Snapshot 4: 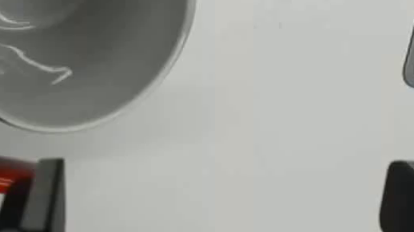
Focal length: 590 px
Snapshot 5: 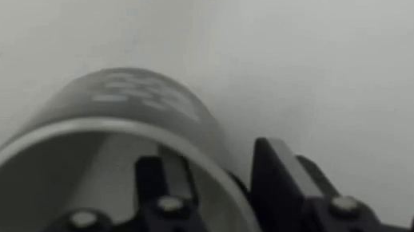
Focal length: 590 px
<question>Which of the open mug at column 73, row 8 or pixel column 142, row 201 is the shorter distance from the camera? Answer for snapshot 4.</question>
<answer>The open mug at column 73, row 8</answer>
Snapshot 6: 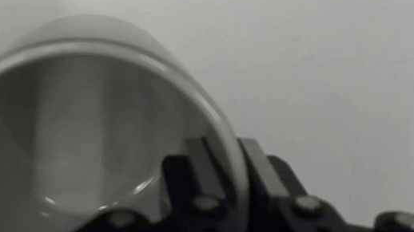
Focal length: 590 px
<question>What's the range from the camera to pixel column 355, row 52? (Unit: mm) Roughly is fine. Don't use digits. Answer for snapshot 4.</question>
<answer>Three hundred eighty millimetres</answer>
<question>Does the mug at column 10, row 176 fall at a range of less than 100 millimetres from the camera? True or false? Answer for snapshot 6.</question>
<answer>False</answer>
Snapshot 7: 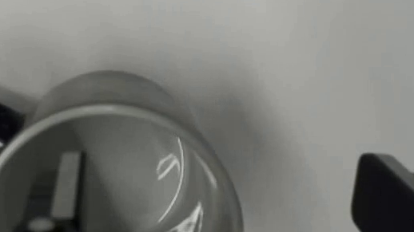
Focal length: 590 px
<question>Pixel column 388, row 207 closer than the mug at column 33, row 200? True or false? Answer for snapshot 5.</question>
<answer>False</answer>
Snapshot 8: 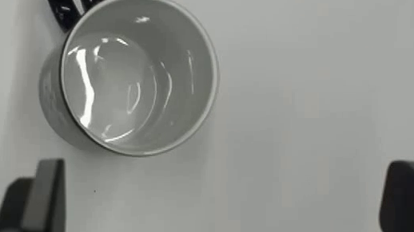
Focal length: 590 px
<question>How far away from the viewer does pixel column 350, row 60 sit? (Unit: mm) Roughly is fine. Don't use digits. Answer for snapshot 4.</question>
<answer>Three hundred eighty-two millimetres</answer>
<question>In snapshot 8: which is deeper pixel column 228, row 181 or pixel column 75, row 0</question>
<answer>Pixel column 228, row 181</answer>
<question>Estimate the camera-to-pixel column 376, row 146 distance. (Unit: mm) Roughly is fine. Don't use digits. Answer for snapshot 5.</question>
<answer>Two hundred forty-eight millimetres</answer>
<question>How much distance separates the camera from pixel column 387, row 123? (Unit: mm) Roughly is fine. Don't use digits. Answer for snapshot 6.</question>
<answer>Three hundred seventy-three millimetres</answer>
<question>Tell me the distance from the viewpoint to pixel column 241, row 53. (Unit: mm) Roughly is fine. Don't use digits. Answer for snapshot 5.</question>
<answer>Two hundred thirty-seven millimetres</answer>
